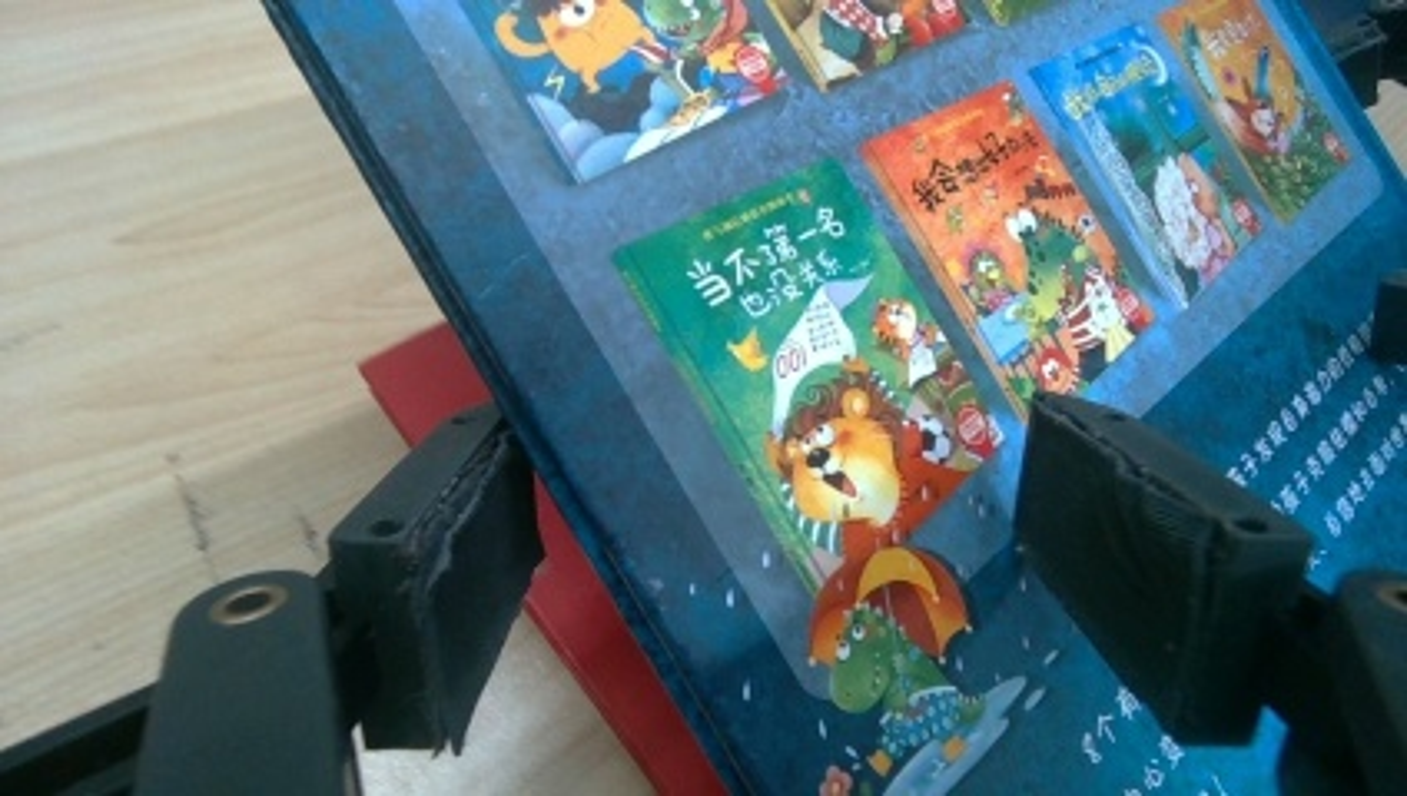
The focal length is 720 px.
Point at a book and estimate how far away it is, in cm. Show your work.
Pixel: (983, 194)
Edges: (936, 112), (1094, 380)
Span in pixels = √((1094 − 936)² + (380 − 112)²) = 311 px
True span ≈ 5.1 cm
Distance = focal length × true span / span in pixels = 720 × 5.1 / 311 = 11.8 cm
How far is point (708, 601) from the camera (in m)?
0.082
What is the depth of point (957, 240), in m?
0.109
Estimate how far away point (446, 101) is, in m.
0.082
